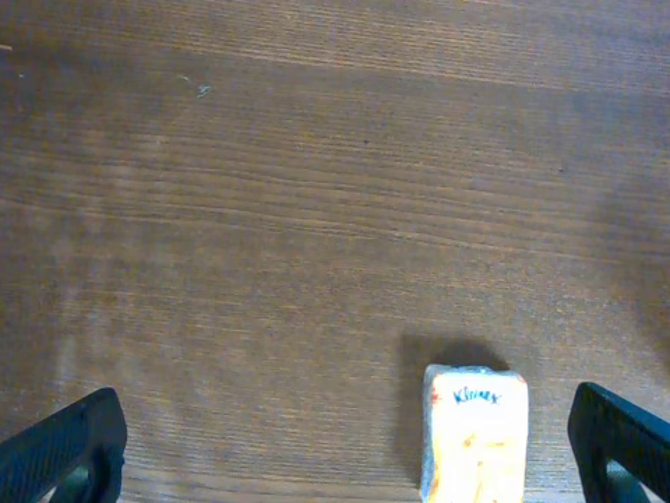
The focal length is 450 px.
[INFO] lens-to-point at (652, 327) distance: 261 millimetres
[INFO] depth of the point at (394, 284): 268 millimetres
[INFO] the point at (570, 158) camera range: 272 millimetres
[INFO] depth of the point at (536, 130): 274 millimetres
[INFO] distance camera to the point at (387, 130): 277 millimetres
